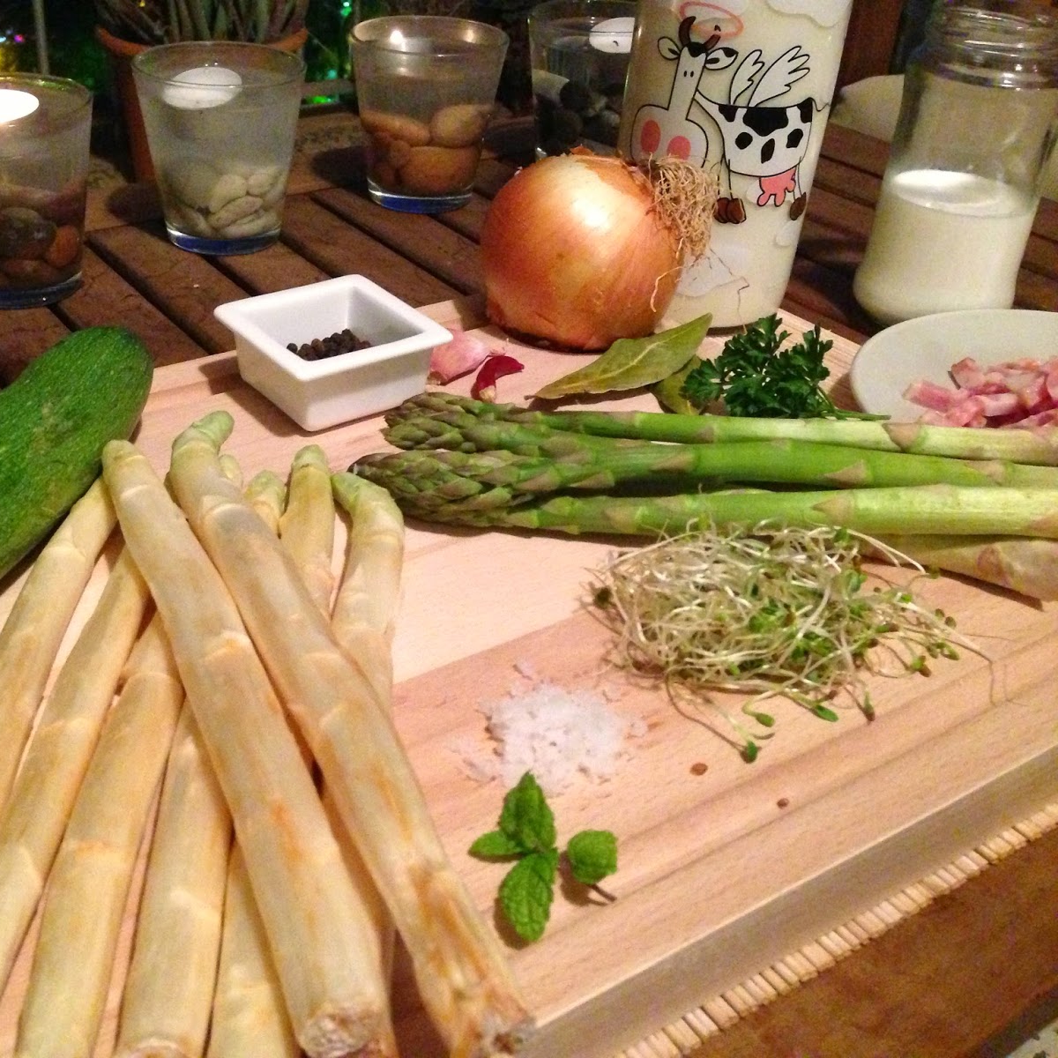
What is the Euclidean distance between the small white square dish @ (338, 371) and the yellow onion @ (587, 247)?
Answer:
around 113 mm
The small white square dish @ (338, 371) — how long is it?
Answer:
around 77 mm
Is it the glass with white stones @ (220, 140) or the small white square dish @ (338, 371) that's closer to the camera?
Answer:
the small white square dish
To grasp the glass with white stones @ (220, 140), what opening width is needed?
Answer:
around 64 mm
